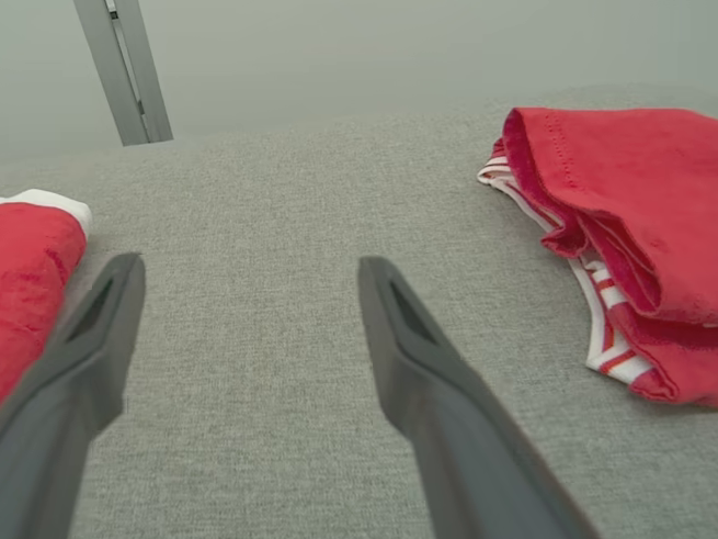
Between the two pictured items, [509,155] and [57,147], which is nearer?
[509,155]

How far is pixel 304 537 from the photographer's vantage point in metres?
0.182

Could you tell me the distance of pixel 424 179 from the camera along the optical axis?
0.339m

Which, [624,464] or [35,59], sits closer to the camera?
[624,464]

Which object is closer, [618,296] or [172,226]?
[618,296]

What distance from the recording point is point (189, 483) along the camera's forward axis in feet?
0.628

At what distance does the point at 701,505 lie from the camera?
0.194m

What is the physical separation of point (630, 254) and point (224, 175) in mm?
236

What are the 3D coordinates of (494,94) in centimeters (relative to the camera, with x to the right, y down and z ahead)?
(17.7, -23.1, 76.2)

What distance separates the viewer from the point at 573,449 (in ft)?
0.677

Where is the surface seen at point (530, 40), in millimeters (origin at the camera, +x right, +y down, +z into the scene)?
(213, -289, 727)

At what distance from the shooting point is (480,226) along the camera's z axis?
298 mm

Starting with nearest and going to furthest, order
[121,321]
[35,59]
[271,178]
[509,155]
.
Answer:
[121,321]
[509,155]
[271,178]
[35,59]

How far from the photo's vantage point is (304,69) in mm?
700

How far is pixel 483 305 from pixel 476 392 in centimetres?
17.6

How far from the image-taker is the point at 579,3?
71.0cm

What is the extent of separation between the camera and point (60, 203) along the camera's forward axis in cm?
26.9

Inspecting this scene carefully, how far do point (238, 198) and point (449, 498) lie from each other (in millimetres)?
280

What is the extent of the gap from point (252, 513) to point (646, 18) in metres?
0.777

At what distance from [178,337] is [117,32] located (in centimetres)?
56.1

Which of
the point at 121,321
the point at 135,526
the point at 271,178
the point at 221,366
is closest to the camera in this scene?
the point at 121,321

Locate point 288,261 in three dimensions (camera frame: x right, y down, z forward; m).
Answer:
(-0.035, -0.003, 0.278)

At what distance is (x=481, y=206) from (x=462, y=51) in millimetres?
479
